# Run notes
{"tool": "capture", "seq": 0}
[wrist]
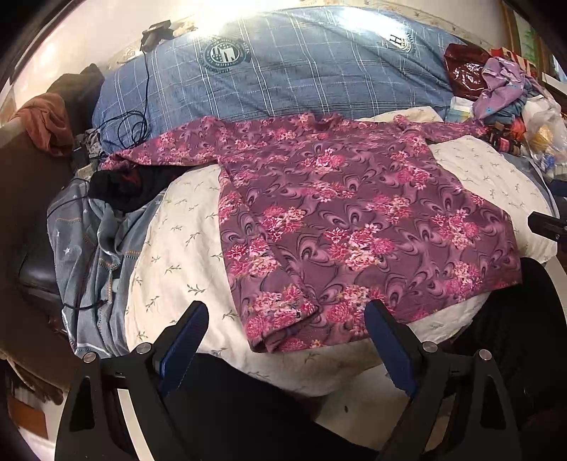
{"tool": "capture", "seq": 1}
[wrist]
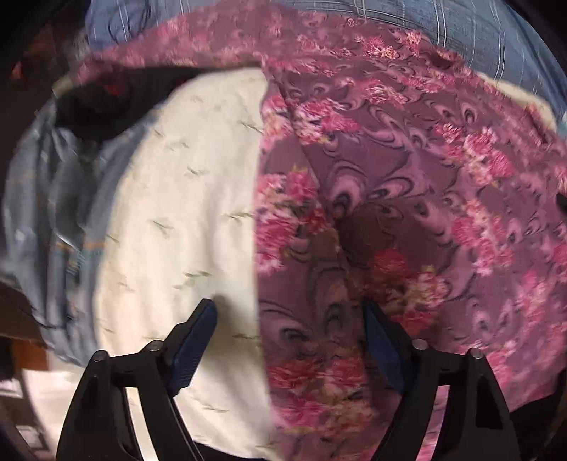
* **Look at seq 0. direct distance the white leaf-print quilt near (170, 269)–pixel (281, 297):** 188 millimetres
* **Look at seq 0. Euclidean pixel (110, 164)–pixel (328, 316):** 715 millimetres
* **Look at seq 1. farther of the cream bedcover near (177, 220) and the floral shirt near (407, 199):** the cream bedcover
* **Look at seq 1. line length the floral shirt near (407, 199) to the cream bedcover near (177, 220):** 185 millimetres
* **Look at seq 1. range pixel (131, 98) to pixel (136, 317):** 351 millimetres
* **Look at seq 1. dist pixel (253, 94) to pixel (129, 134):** 218 millimetres
